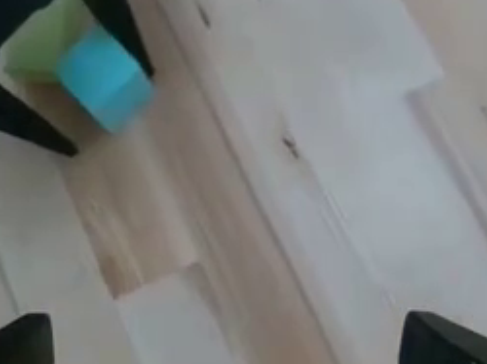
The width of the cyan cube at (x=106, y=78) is 3.9 centimeters.
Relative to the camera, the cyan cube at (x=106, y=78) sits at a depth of 27.6 centimeters.
